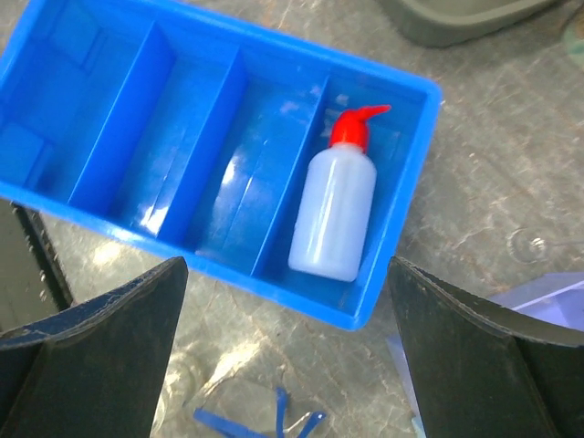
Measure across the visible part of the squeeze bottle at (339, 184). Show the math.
Actual size ≈ 14.7 cm
Edge pixels: (321, 275), (354, 110)
Size in pixels = √((354 - 321)² + (275 - 110)²) = 168 px
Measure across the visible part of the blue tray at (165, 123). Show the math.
Actual size ≈ 19.5 cm
Edge pixels: (164, 256), (242, 22)
Size in pixels = √((242 - 164)² + (256 - 22)²) = 247 px
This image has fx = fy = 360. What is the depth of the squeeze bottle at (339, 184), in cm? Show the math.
Depth = focal length · actual size / size in pixels = 360 · 14.7 / 168 = 31.5 cm
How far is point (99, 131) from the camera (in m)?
0.362
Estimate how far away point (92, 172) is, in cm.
30.5
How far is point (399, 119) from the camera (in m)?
0.325
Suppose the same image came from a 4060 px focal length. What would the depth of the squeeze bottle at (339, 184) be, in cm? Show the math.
Depth = focal length · actual size / size in pixels = 4060 · 14.7 / 168 = 355.2 cm
